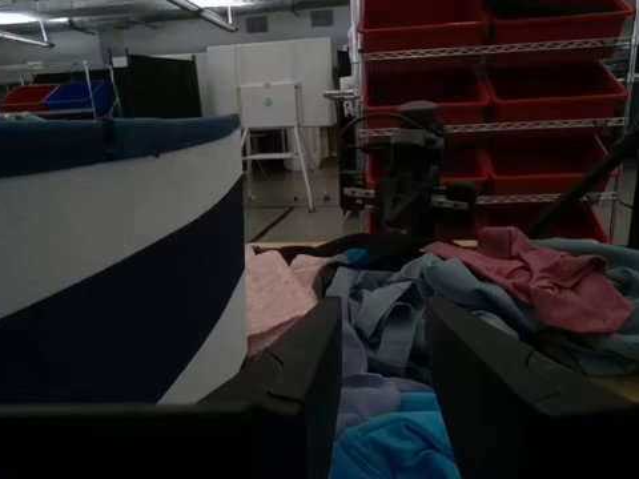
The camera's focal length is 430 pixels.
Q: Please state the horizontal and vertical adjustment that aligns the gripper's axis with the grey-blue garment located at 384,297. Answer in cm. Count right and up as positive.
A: (2.4, -14.9)
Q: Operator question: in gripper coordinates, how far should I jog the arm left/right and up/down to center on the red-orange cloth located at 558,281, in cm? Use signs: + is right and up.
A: (20.2, -13.1)
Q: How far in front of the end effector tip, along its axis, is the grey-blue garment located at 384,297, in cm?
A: 30.4
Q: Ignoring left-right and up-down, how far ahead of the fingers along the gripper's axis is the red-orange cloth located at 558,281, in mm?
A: 305
